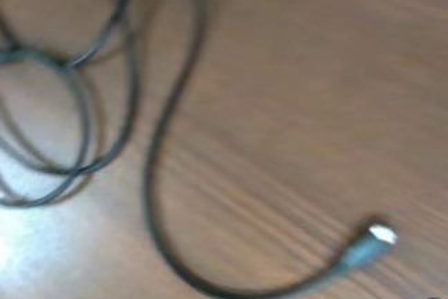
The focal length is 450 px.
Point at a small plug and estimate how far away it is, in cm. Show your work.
Location: (379, 237)
Edges: (347, 267), (389, 228)
Apparent span = √((389 - 347)² + (267 - 228)²) = 57 px
Physical span ≈ 3.6 cm
Distance = focal length · physical span / apparent span = 450 · 3.6 / 57 = 28.4 cm
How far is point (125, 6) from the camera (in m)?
0.37
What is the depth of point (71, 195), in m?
0.38
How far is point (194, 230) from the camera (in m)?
0.34
